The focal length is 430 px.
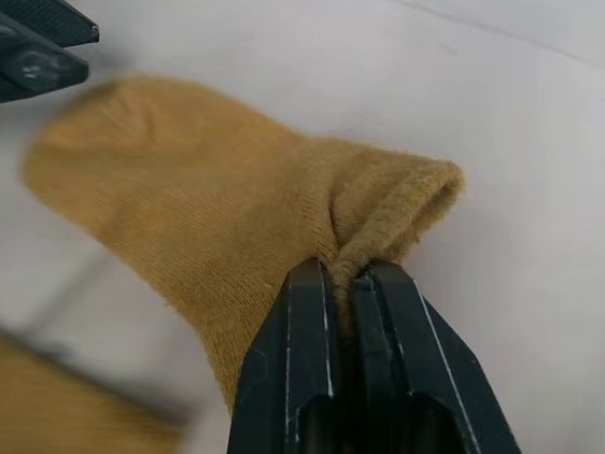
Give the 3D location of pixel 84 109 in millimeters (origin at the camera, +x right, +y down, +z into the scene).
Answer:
(-80, -43, 152)

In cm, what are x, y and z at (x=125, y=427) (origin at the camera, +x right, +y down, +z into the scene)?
(-4.6, 5.2, 10.7)

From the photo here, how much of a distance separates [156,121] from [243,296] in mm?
81

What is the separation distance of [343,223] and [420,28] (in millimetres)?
137

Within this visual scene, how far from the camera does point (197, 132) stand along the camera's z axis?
15.0 cm

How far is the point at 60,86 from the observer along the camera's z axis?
0.502ft

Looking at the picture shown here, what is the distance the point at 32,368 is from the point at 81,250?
0.122 feet

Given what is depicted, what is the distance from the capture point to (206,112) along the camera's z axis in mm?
153

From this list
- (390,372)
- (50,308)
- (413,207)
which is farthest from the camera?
(50,308)

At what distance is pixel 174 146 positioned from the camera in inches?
5.78

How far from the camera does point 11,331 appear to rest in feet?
0.420

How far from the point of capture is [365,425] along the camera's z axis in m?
0.061

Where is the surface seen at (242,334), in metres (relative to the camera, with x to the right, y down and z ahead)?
(-0.014, 0.026, 0.100)

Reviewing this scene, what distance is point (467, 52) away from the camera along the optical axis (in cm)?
18.6

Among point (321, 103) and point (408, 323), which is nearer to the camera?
point (408, 323)

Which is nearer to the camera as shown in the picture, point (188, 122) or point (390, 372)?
point (390, 372)

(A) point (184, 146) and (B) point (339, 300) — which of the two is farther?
(A) point (184, 146)

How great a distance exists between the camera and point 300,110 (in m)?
0.169

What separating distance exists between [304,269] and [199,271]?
41 mm

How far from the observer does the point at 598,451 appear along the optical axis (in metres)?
0.104

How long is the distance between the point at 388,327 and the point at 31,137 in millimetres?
163

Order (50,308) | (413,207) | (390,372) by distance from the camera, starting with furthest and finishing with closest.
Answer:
(50,308), (413,207), (390,372)

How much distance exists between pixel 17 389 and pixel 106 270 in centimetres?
4.0
